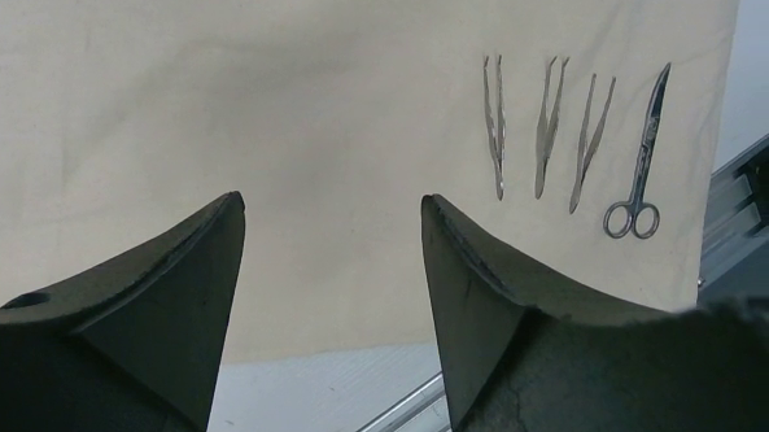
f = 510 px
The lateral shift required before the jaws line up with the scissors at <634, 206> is 22.3 cm right.
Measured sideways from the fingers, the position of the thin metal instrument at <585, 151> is 17.4 cm right.
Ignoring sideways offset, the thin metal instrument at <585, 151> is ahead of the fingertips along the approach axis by 15.3 cm.
